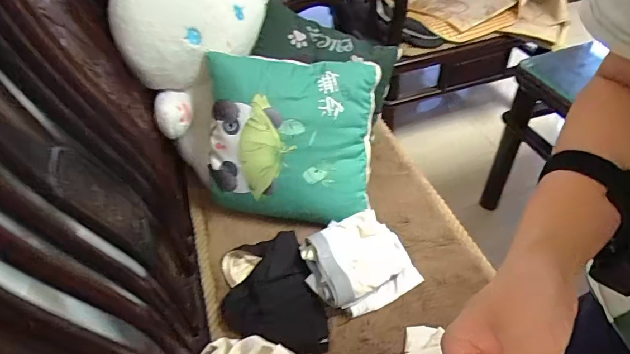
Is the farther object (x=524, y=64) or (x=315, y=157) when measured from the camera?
(x=524, y=64)

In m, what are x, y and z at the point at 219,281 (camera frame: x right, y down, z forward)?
(-0.180, 0.195, 0.778)

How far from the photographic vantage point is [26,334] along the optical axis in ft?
1.07

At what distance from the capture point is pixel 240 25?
35.63 inches

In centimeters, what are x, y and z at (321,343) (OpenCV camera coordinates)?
(1.1, 26.5, 65.9)

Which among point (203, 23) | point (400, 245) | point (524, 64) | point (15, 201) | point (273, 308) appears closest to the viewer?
point (15, 201)

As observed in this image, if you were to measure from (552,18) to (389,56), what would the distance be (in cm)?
75.5

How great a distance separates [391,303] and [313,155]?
0.988 ft

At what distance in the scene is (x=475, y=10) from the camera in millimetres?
1431

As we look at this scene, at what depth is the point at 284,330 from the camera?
2.182 feet

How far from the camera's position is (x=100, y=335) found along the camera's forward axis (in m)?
0.40

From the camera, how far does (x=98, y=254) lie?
0.47 metres

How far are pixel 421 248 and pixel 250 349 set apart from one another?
1.173 ft

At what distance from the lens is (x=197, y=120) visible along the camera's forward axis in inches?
34.20

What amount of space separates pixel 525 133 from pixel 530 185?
1.048 feet

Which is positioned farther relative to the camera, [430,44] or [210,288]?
[430,44]

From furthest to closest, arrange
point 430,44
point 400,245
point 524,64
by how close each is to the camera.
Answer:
point 430,44 > point 524,64 > point 400,245

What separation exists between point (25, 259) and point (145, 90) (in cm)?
53.8

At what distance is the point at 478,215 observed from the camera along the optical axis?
4.605 ft

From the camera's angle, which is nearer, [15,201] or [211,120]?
[15,201]

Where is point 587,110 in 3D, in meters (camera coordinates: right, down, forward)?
(0.233, -0.057, 0.354)

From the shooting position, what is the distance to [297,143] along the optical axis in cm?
78.5

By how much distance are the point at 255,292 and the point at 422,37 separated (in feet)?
3.38
